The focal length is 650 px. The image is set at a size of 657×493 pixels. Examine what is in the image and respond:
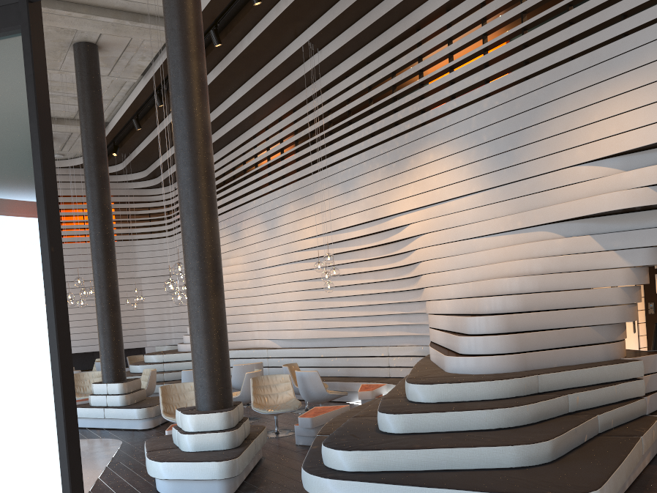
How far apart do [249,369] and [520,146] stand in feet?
19.8

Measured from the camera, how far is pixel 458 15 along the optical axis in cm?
833

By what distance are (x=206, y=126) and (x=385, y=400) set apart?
10.4ft

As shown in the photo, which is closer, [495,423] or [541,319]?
[495,423]

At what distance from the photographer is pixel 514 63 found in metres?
7.46

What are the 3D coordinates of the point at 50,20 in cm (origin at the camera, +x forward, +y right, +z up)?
(963, -397, 319)

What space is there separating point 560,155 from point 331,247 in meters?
4.80

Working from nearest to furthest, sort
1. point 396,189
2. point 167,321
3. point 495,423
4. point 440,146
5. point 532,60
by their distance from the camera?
point 495,423 → point 532,60 → point 440,146 → point 396,189 → point 167,321

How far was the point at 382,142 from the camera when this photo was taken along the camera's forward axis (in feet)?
31.8

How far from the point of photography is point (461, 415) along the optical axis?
16.5 ft

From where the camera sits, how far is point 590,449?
489cm

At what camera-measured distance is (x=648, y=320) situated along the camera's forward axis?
909cm

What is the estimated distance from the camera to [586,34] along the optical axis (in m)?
6.81

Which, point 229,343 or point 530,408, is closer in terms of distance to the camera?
point 530,408

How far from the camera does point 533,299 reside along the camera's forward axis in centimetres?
633

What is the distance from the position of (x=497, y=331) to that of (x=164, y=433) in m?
5.31

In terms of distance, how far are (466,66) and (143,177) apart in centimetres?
1208

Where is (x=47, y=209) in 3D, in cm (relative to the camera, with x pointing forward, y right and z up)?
(165, -71, 9)

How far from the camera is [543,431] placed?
15.9ft

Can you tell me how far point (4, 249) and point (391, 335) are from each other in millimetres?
9234

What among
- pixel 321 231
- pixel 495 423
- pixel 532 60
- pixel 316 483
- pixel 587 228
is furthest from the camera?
pixel 321 231

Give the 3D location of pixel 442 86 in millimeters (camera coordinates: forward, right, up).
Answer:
(8593, 1451, 2015)

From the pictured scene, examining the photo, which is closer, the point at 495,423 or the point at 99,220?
the point at 495,423
